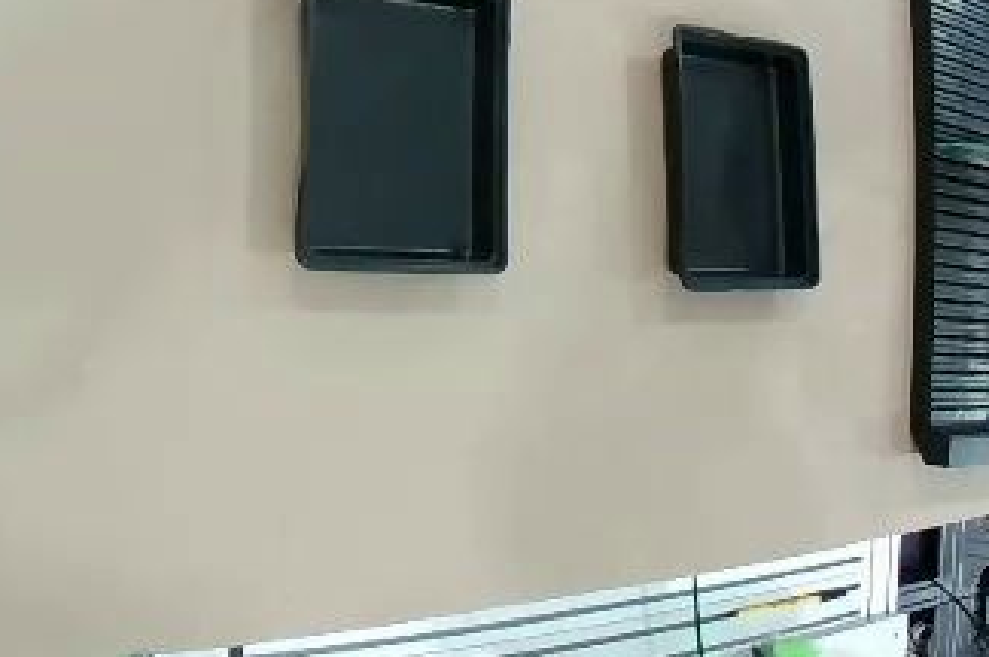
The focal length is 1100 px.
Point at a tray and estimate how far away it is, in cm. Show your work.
Pixel: (406, 47)
Edge pixels: (307, 112), (508, 114)
Apparent size = √((508 - 307)² + (114 - 112)²) = 201 px
Real size ≈ 12.8 cm
Depth = focal length · real size / apparent size = 1100 · 12.8 / 201 = 70.0 cm
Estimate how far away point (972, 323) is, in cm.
92.1
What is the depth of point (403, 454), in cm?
68.6
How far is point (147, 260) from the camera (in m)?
0.608
